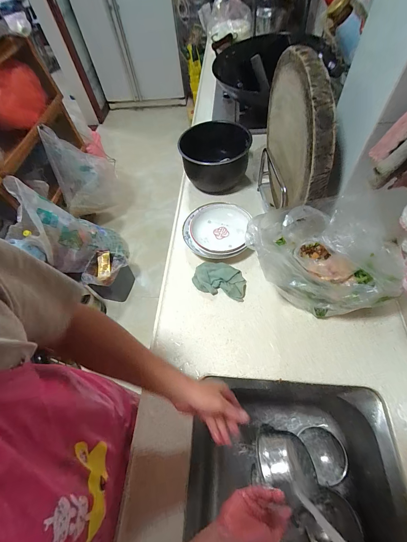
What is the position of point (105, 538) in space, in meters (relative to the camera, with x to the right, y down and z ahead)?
(-0.146, 0.400, 0.369)

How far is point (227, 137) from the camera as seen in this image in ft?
2.789

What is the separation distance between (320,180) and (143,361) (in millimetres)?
476

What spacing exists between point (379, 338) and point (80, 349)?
0.633m

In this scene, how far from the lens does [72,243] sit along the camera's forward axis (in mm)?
1398

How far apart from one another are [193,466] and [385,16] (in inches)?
38.82

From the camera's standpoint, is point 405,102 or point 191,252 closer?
point 405,102

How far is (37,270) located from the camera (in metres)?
0.291

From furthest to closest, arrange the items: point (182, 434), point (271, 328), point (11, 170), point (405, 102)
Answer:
1. point (11, 170)
2. point (271, 328)
3. point (182, 434)
4. point (405, 102)

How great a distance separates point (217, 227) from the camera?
754 millimetres

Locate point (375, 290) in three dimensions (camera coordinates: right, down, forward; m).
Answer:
(0.345, 0.039, 0.494)

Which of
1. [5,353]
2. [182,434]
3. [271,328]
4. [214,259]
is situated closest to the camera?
[5,353]

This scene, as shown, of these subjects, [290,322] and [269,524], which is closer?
[269,524]

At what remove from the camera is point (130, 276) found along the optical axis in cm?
148.1

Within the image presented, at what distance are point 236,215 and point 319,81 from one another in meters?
0.378

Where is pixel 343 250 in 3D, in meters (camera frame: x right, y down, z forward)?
(0.272, -0.039, 0.479)

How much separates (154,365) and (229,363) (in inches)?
7.96

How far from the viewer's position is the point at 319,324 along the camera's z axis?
0.597 m

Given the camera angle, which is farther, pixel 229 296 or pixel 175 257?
pixel 175 257

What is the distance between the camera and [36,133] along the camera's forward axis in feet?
4.258

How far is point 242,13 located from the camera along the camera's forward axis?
5.675ft

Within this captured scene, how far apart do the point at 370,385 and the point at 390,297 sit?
0.193 meters

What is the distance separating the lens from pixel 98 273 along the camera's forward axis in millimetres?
1443
